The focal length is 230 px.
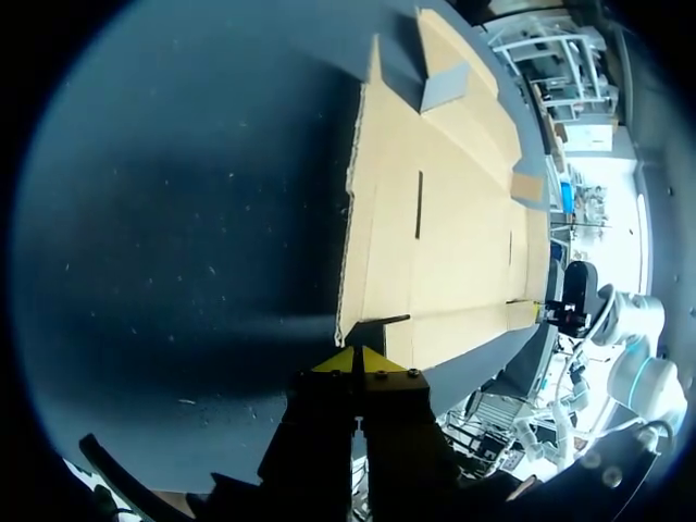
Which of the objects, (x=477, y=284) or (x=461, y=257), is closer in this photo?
(x=461, y=257)

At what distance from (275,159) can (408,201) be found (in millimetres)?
79

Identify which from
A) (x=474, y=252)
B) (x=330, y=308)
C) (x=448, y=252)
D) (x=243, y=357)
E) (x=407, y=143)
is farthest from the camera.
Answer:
(x=474, y=252)

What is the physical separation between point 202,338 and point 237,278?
0.029 meters

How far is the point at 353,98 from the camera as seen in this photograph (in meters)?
0.101

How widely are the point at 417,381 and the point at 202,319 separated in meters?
0.084

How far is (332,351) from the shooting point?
10.8 cm

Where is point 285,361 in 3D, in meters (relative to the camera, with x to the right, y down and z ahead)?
(-0.033, 0.042, 0.094)

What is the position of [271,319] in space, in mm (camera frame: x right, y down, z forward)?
(-36, 21, 89)

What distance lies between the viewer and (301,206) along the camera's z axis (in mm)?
93

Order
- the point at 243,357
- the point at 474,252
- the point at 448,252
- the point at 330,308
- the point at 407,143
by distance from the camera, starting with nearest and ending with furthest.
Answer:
the point at 243,357
the point at 330,308
the point at 407,143
the point at 448,252
the point at 474,252

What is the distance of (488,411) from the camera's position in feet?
4.513

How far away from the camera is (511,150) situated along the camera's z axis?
0.242 meters

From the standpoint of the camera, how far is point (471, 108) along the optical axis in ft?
0.571

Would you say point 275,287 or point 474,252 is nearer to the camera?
point 275,287

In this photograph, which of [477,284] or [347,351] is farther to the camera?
[477,284]

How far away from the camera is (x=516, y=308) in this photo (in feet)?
0.797

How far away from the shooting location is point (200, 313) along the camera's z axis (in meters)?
0.072

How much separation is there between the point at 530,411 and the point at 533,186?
1921 millimetres

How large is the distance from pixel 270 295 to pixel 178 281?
3.9 cm

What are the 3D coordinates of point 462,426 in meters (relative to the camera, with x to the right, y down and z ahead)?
(0.912, 1.379, 1.495)

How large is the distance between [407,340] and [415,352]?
0.044 ft

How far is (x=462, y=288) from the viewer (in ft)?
0.566
